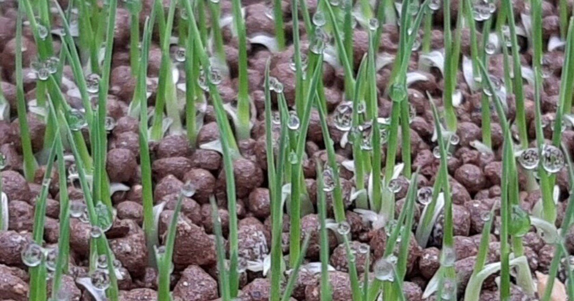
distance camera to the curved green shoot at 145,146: 17 cm.
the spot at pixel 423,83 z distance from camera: 21 cm.
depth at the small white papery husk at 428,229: 18 cm.
